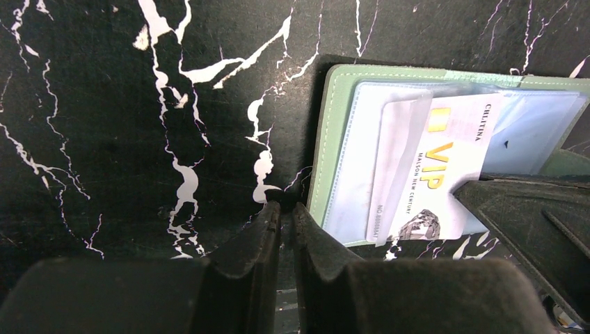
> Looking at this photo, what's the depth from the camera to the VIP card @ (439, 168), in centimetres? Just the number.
14.7
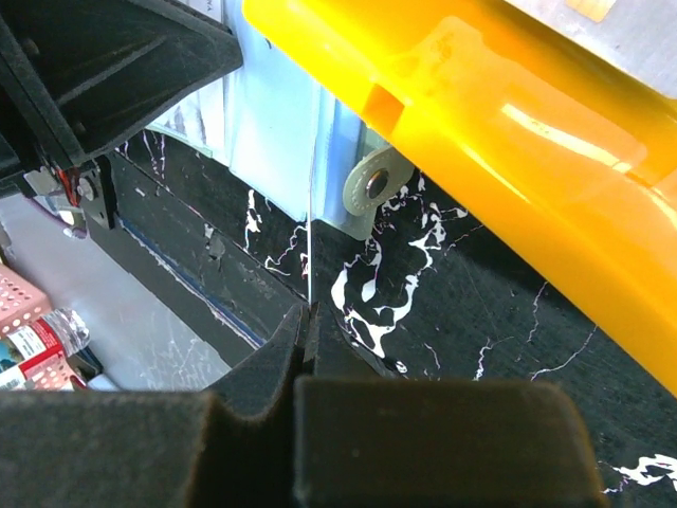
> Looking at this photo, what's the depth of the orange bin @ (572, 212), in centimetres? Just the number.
6.7
